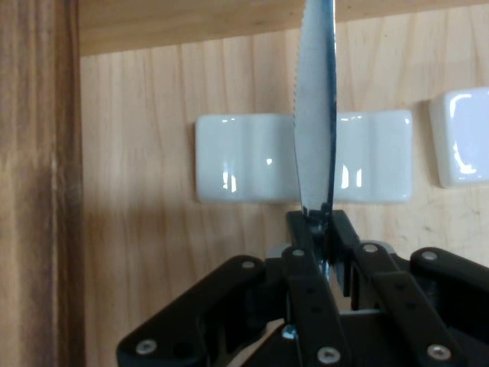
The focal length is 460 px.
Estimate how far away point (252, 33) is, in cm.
24.8
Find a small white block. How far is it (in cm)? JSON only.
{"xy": [459, 112], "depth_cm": 21.3}
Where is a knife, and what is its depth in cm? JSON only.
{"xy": [316, 196], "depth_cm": 18.6}
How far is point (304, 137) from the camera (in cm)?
18.8
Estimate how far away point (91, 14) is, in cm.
22.0
